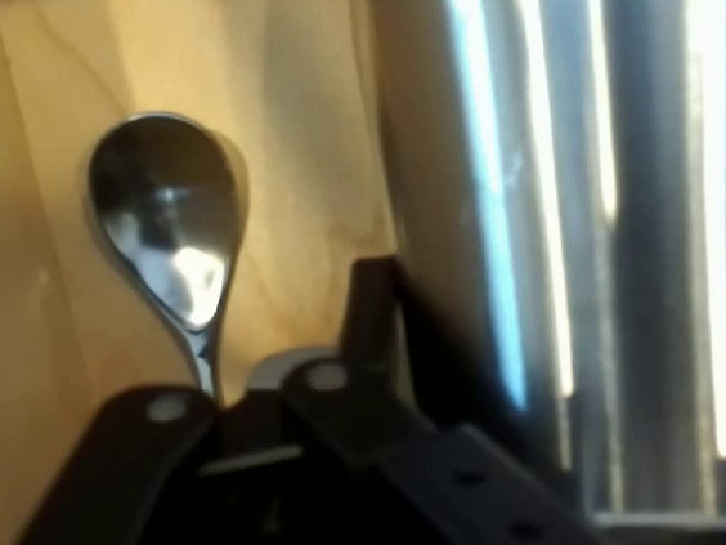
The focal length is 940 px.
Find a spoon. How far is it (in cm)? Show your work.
Position in the image: (166, 205)
Endpoints: (117, 268), (239, 243)
Apparent span = √((239 - 117)² + (268 - 243)²) = 125 px
Actual span ≈ 2.3 cm
Distance = focal length × actual span / apparent span = 940 × 2.3 / 125 = 17.3 cm
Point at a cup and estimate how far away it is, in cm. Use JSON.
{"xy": [624, 61], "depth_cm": 12.6}
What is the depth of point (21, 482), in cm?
14.1
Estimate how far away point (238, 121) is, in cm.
19.2
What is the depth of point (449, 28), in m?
0.13
